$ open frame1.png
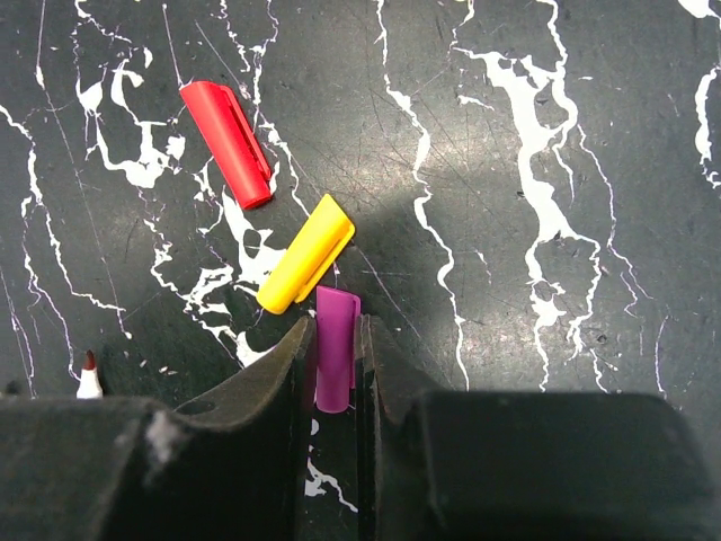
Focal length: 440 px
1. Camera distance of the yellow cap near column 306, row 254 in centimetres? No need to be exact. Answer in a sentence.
From where the picture was taken, the yellow cap near column 306, row 254 is about 14 centimeters away.
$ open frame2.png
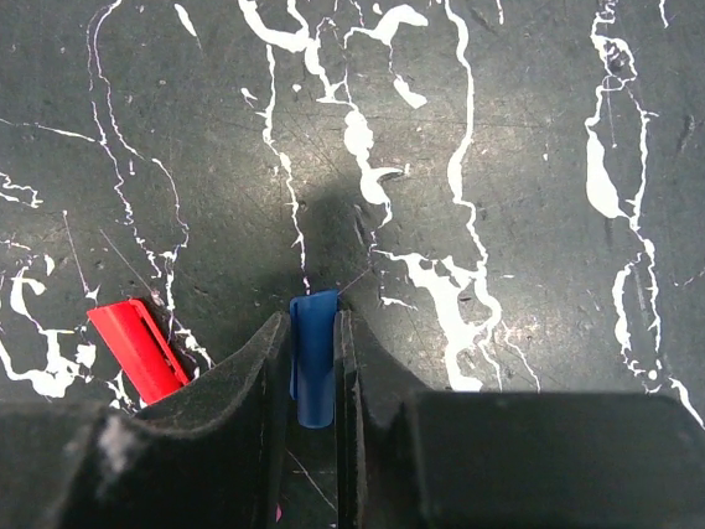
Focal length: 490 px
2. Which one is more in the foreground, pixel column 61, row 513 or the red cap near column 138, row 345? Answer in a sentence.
Comparing how far pixel column 61, row 513 and the red cap near column 138, row 345 are from the camera, the nearer is pixel column 61, row 513.
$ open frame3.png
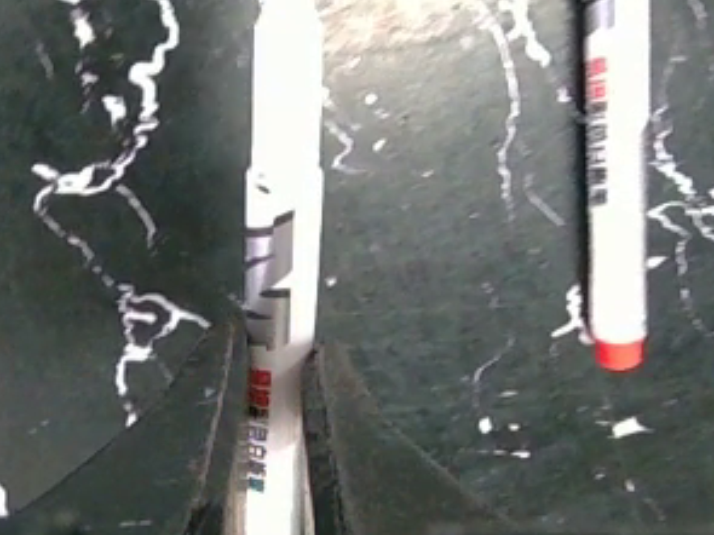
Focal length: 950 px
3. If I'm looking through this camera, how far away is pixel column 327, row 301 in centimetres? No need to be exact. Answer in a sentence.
The range from the camera to pixel column 327, row 301 is 19 centimeters.
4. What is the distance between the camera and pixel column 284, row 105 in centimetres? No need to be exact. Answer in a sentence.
Pixel column 284, row 105 sits 11 centimeters from the camera.
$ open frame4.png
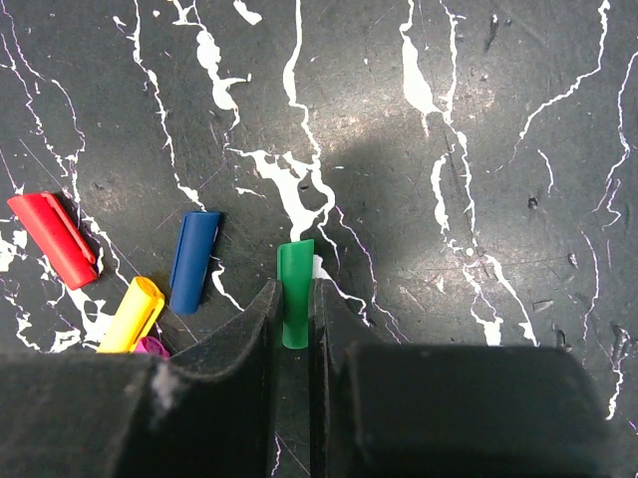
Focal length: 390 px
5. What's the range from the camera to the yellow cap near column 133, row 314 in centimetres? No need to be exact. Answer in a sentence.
The scene depth at the yellow cap near column 133, row 314 is 15 centimeters.
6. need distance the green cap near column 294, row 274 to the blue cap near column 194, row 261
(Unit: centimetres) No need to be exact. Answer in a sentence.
Taking depth into account, the green cap near column 294, row 274 and the blue cap near column 194, row 261 are 4 centimeters apart.
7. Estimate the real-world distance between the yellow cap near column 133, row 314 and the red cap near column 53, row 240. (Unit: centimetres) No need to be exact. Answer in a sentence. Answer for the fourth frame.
As the crow flies, the yellow cap near column 133, row 314 to the red cap near column 53, row 240 is 4 centimeters.
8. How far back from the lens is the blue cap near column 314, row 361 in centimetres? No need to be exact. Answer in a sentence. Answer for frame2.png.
Seen from the camera, the blue cap near column 314, row 361 lies at a depth of 15 centimeters.
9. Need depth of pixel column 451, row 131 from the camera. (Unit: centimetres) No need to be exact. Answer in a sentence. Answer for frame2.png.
The range from the camera to pixel column 451, row 131 is 15 centimeters.
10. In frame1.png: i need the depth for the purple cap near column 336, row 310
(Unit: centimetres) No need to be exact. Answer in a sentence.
The purple cap near column 336, row 310 is at a depth of 14 centimeters.
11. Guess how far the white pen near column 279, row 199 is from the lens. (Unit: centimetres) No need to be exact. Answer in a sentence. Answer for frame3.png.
The distance from the camera to the white pen near column 279, row 199 comes out to 12 centimeters.
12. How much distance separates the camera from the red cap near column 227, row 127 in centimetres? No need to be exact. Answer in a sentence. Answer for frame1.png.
The z-distance from the camera to the red cap near column 227, row 127 is 14 centimeters.
